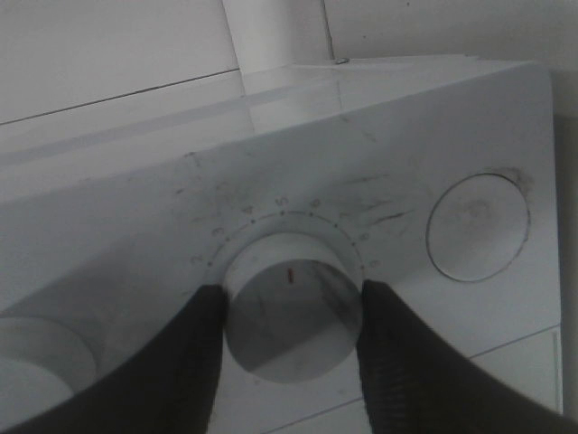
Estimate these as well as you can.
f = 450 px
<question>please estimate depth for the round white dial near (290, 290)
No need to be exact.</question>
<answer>0.11 metres</answer>
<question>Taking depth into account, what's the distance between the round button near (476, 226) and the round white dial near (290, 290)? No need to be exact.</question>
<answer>0.07 metres</answer>
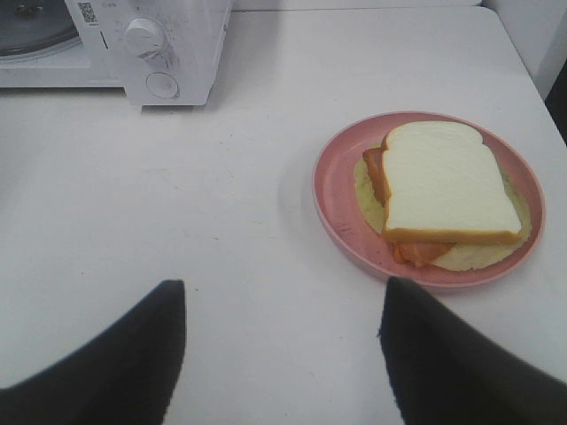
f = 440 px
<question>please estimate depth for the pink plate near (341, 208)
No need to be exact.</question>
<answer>0.43 metres</answer>
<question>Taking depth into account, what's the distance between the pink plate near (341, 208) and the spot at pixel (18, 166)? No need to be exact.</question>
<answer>0.36 metres</answer>
